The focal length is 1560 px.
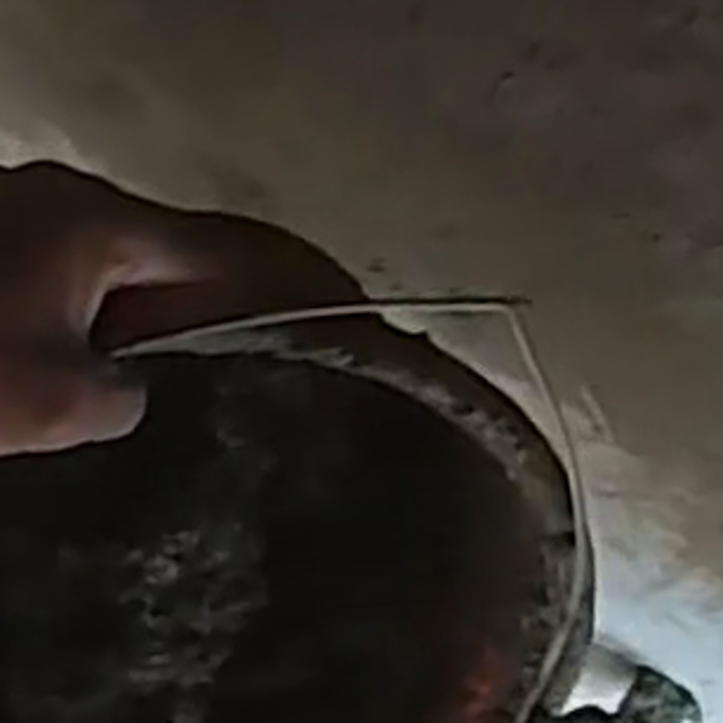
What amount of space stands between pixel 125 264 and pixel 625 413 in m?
0.491

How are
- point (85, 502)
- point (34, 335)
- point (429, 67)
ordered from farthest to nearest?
point (429, 67)
point (85, 502)
point (34, 335)

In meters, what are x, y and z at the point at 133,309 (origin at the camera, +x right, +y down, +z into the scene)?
(-0.060, -0.014, 0.408)

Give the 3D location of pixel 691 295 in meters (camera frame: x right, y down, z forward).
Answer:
(0.135, -0.027, 0.636)

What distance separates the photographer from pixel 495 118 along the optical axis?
588mm

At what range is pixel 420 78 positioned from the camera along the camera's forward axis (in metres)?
0.596

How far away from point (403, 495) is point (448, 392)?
0.403 ft

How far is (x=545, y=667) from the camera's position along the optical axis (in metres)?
0.489

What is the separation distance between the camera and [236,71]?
0.669 m

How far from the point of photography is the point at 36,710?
0.507 metres

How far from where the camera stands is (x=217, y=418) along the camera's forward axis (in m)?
0.492

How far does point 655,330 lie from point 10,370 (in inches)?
14.87

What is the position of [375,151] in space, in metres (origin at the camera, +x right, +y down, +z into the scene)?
(0.006, -0.090, 0.663)

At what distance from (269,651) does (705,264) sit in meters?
0.223

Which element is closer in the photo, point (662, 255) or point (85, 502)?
point (85, 502)

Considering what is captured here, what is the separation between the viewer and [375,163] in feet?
2.210

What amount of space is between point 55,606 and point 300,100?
0.847ft

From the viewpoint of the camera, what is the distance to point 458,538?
0.552 m

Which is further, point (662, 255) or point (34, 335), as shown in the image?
point (662, 255)

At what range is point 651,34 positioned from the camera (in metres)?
0.481

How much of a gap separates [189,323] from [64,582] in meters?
0.126

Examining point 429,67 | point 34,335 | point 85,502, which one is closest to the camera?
point 34,335
